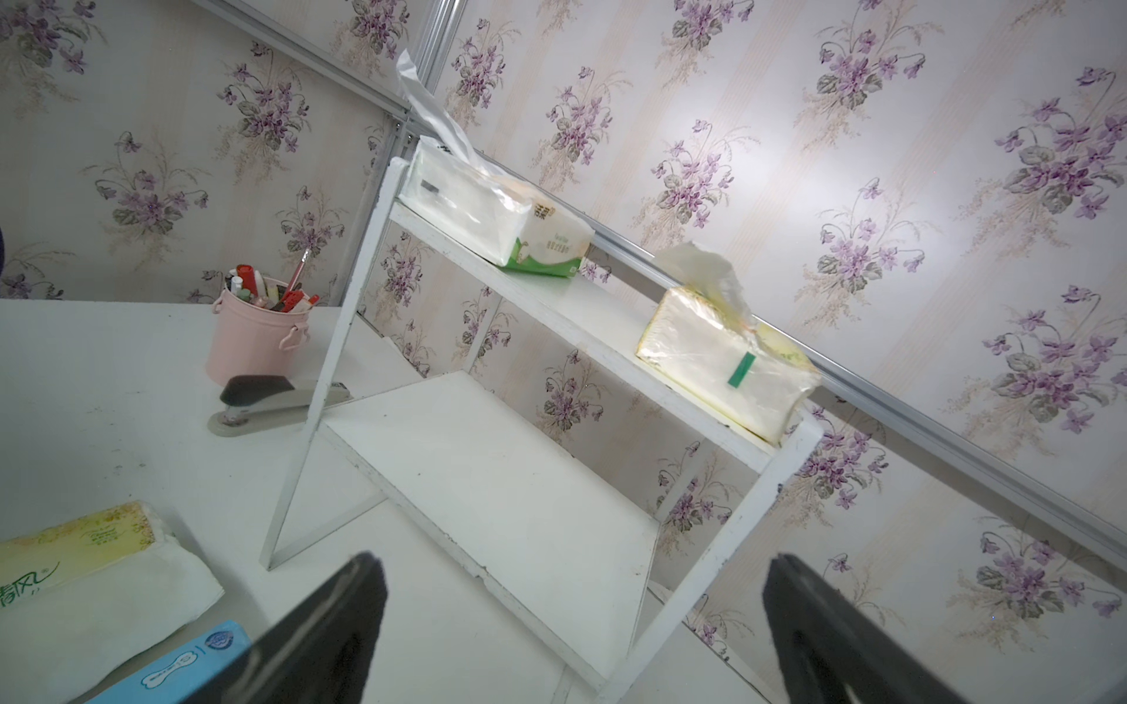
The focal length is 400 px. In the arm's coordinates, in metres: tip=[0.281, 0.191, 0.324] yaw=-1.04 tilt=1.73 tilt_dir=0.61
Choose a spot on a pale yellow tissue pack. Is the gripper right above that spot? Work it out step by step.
Pale yellow tissue pack: at (706, 343)
Going straight down, the gripper lands: below the picture
Error right in the picture ≈ 0.061 m
Error up in the picture ≈ 0.138 m
Picture right, in the arm's axes = (cos(yaw), sin(yaw)) = (cos(-1.04), sin(-1.04)) = (0.506, -0.862)
Picture up, in the arm's axes = (-sin(yaw), cos(yaw)) = (0.862, 0.506)
Move = error right × picture right + error up × picture up = 0.061 × (0.506, -0.862) + 0.138 × (0.862, 0.506) = (0.150, 0.017) m
Target = tip + move = (0.281, 0.191) + (0.150, 0.017) = (0.431, 0.208) m
Distance to move = √(0.150² + 0.017²) = 0.151 m
Lined up (within 0.02 m)? 0.151 ≥ 0.02, so no
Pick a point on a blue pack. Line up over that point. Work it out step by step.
Blue pack: at (166, 680)
Going straight down, the gripper lands: below the picture
Error right in the picture ≈ -0.135 m
Error up in the picture ≈ 0.091 m
Picture right, in the arm's axes = (cos(yaw), sin(yaw)) = (cos(-1.04), sin(-1.04)) = (0.506, -0.862)
Picture up, in the arm's axes = (-sin(yaw), cos(yaw)) = (0.862, 0.506)
Move = error right × picture right + error up × picture up = -0.135 × (0.506, -0.862) + 0.091 × (0.862, 0.506) = (0.010, 0.162) m
Target = tip + move = (0.281, 0.191) + (0.010, 0.162) = (0.291, 0.353) m
Distance to move = √(0.010² + 0.162²) = 0.162 m
Lined up already (within 0.02 m)? 0.162 ≥ 0.02, so no
